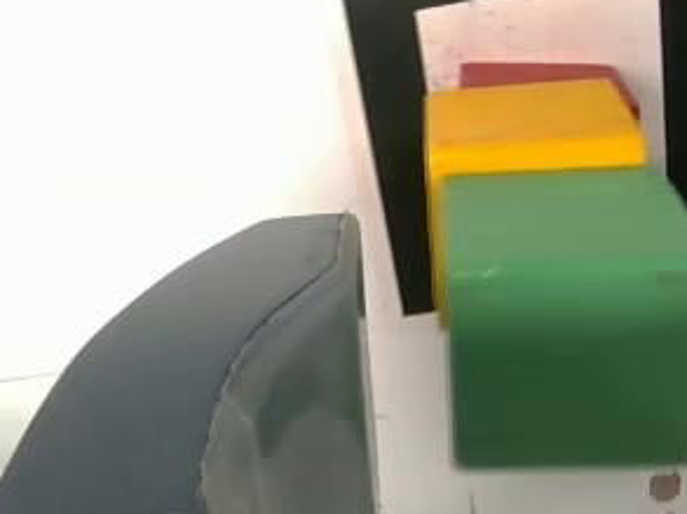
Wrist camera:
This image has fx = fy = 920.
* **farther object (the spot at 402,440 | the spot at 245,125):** The spot at 402,440
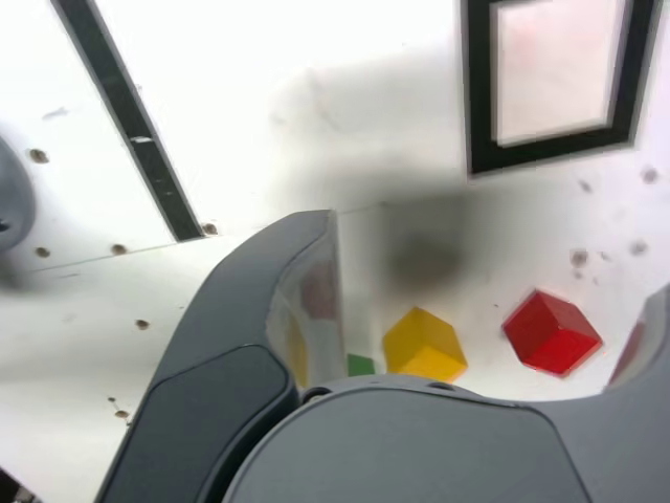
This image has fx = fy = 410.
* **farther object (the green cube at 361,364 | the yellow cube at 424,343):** The green cube
